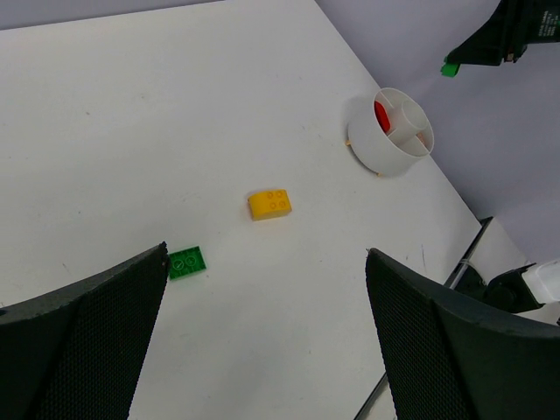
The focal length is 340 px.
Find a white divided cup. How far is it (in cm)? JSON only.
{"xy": [389, 155], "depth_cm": 60.2}
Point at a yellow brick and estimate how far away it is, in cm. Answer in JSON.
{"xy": [267, 205], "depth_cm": 48.9}
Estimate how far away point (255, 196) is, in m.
0.494
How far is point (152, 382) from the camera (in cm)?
37.7
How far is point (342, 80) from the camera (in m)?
0.739
